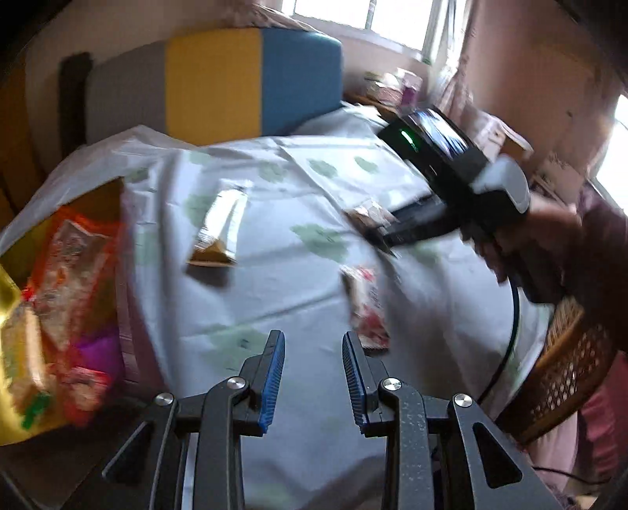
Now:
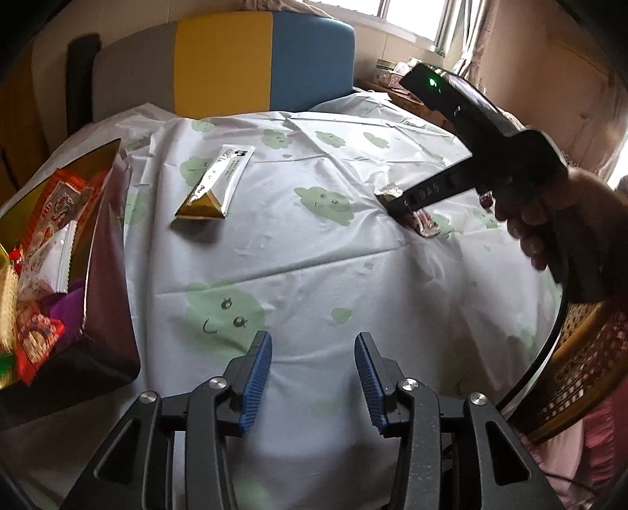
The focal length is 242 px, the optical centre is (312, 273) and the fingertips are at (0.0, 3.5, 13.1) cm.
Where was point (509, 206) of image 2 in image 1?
[479, 242]
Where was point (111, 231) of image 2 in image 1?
[127, 275]
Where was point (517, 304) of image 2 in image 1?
[497, 321]
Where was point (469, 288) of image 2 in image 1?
[451, 311]
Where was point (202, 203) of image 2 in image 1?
[211, 248]
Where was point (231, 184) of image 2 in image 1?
[234, 225]
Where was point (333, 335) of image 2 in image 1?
[335, 363]
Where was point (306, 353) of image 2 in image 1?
[313, 380]
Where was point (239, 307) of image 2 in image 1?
[255, 346]
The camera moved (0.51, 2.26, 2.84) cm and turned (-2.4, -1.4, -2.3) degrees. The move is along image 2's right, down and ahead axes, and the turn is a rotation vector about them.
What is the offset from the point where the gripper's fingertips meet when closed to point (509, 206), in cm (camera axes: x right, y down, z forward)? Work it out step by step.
Match in image 1: (479, 242)
Lens distortion: too large to triangulate
Estimated depth ~ 12.4 cm
Right of the camera ~ 14.0 cm
Down from the camera ~ -4.8 cm
Offset = (right, down, depth) - fingertips = (14.0, -4.8, 12.4) - (0.0, 3.5, 13.1) = (14.0, -8.3, -0.7) cm
If I closed now, would that point be between the fingertips? no
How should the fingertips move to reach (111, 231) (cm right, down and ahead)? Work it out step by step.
Match in image 1: (127, 275)
Lens distortion: too large to triangulate
Estimated depth ~ 12.5 cm
Right of the camera ~ -14.2 cm
Down from the camera ~ -3.0 cm
Offset = (right, down, depth) - fingertips = (-14.2, -3.0, 12.5) - (0.0, 3.5, 13.1) = (-14.2, -6.5, -0.6) cm
If I closed now, would that point be between the fingertips? no
